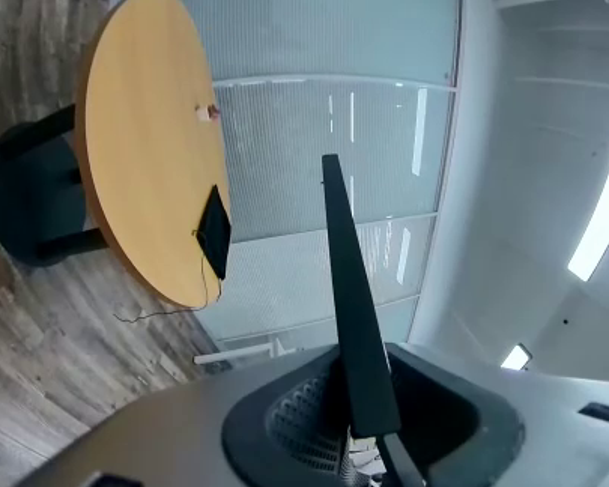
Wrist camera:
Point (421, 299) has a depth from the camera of 257 centimeters.
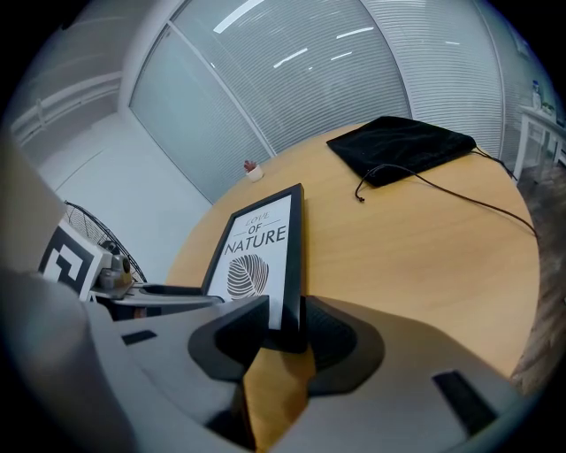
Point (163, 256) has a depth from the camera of 119 centimeters.
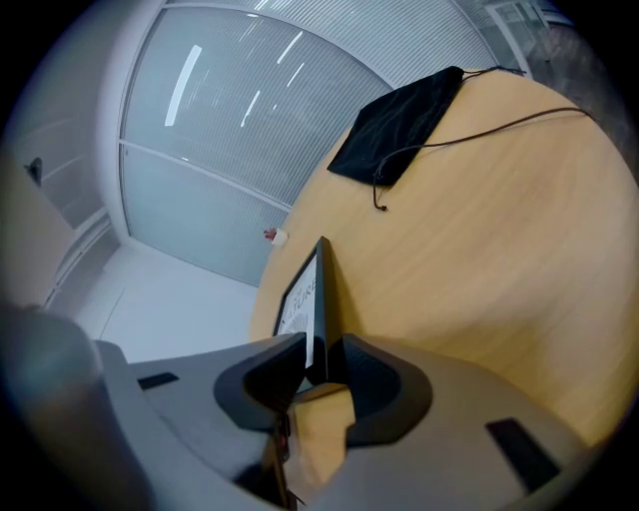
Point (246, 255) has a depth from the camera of 144 centimeters.
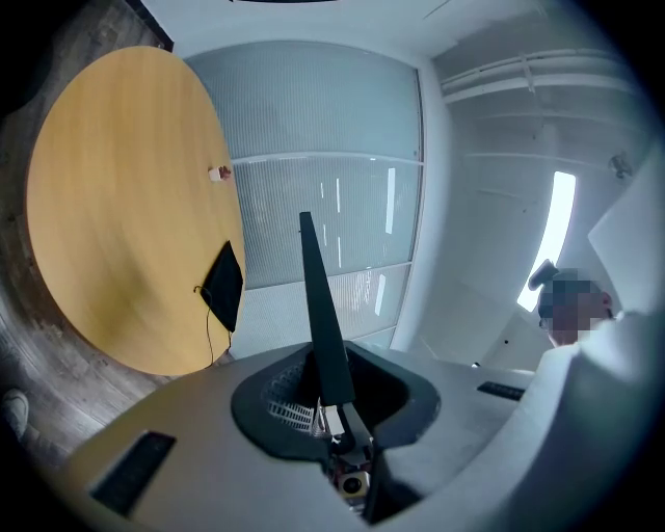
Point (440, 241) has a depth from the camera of 189 centimeters.
